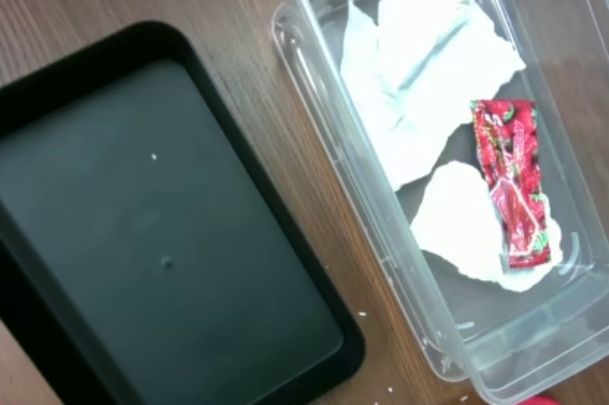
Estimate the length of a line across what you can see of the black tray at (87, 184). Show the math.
Actual size ≈ 19.2 cm
Edge pixels: (11, 329), (263, 171)
Size in the image = √((263 − 11)² + (329 − 171)²) = 297 px
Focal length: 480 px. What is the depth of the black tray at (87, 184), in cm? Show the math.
Distance = focal length × actual size ÷ size in the image = 480 × 19.2 ÷ 297 = 31.0 cm
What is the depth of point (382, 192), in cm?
31.8
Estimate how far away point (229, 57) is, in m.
0.344
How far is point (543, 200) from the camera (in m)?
0.378
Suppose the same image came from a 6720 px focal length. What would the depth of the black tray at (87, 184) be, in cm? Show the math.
Distance = focal length × actual size ÷ size in the image = 6720 × 19.2 ÷ 297 = 434.4 cm
